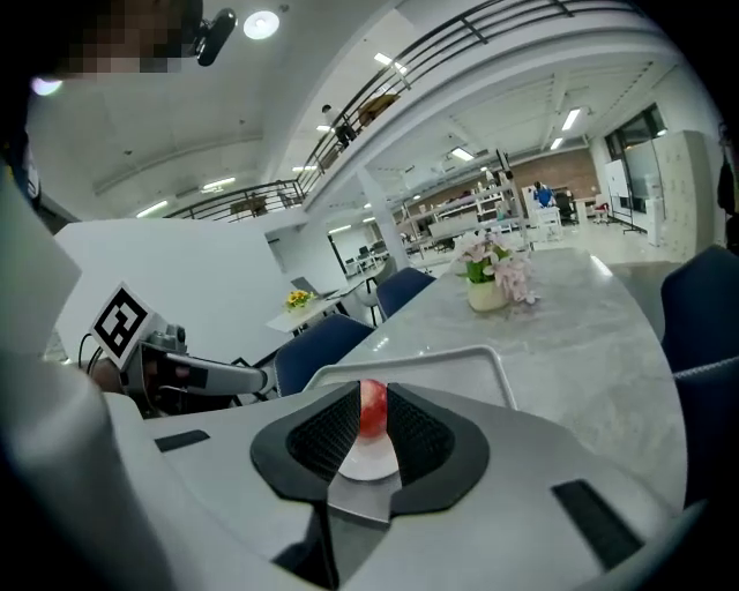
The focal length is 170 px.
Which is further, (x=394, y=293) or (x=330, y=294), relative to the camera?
(x=330, y=294)

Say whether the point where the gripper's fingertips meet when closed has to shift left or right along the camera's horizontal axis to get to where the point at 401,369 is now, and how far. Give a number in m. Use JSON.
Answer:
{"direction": "right", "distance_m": 0.067}

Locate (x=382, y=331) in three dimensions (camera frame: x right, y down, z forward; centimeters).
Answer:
(3.7, 10.0, 53.6)

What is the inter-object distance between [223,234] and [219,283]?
74.1cm

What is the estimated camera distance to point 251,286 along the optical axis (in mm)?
2294

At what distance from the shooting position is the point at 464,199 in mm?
1976

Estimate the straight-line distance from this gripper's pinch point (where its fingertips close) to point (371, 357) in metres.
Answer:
0.34

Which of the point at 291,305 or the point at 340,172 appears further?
the point at 340,172

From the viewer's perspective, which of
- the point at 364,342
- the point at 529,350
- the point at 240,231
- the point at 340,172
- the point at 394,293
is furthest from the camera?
the point at 340,172

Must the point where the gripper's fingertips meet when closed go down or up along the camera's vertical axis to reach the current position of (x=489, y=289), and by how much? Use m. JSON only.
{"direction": "up", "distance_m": 0.079}

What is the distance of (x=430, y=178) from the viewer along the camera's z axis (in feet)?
6.96

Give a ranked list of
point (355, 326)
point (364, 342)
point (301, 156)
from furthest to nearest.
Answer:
point (301, 156) > point (355, 326) > point (364, 342)

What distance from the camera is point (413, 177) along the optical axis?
7.116ft

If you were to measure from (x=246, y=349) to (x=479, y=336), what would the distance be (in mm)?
2742

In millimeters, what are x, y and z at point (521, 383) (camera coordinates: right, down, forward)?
(228, 128, 200)

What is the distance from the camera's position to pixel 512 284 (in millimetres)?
318

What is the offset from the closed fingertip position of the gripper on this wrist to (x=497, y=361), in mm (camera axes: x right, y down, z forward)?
(202, 43, 121)

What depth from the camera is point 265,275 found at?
98.05 inches

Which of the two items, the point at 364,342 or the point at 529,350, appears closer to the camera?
the point at 529,350

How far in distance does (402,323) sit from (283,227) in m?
4.72

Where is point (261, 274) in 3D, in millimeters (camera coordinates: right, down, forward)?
(-1708, -399, 2450)

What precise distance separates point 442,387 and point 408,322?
285 millimetres

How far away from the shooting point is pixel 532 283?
404mm

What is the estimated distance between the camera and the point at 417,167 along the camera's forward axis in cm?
205.7

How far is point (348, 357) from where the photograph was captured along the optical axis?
1.553ft

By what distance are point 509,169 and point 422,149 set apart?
2.28m

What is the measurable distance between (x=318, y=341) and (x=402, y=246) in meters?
2.84
